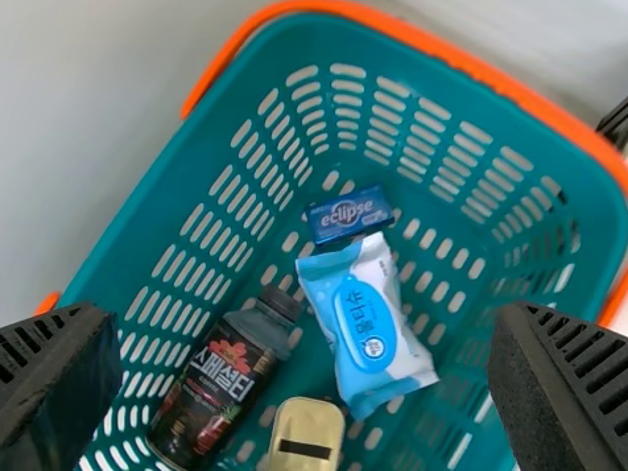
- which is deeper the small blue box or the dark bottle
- The small blue box
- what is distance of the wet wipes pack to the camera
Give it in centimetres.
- About 42.0 cm
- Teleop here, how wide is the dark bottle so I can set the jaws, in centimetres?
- About 5.9 cm
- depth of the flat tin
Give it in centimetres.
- About 41.5 cm
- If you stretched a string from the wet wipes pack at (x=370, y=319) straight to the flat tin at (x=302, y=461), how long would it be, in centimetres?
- About 12.6 cm
